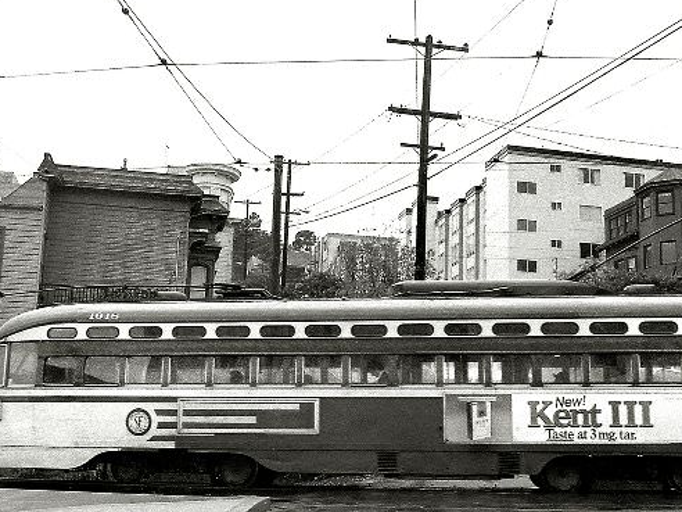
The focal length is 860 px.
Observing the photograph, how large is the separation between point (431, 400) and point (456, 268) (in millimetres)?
60145

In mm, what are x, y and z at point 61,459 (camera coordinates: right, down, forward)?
(-4837, 3536, 14963)

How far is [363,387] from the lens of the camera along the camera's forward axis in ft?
47.1

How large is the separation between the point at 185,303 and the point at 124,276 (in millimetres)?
16761

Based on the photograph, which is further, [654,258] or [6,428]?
[654,258]

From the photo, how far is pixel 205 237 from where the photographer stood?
1371 inches

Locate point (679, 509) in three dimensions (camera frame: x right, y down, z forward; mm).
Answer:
(4674, 3497, 11605)

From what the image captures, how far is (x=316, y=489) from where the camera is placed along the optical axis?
49.1ft

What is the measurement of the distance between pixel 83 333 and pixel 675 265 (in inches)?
1574

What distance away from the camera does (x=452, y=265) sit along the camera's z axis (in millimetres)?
74889

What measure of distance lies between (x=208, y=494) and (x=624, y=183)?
51.4 meters

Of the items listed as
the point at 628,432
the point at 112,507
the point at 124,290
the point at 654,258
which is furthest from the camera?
the point at 654,258

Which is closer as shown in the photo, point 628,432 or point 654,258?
point 628,432

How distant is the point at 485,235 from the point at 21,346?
50.1 meters

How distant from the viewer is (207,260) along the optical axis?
35.8 metres

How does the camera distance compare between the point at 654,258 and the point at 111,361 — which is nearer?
the point at 111,361

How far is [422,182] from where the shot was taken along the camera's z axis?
22727 mm

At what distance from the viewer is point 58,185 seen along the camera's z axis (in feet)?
101

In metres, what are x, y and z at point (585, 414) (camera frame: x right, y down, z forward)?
(3.90, 2.52, 13.53)

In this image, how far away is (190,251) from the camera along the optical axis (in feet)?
114

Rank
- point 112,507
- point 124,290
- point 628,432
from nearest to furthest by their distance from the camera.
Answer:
point 112,507
point 628,432
point 124,290

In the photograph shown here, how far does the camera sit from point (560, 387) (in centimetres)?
1375

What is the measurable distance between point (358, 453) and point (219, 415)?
245cm
